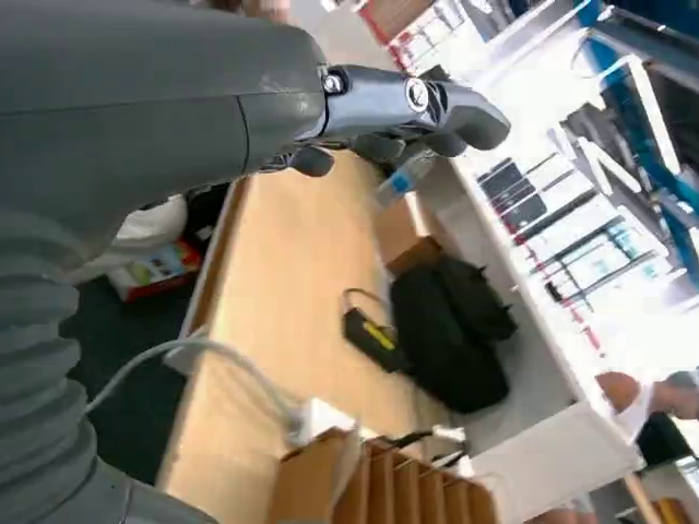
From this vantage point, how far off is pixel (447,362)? 74.5 centimeters
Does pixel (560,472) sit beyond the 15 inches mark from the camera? yep
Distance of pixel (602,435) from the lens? 57.4 centimeters
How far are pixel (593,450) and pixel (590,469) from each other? 4.2 centimeters
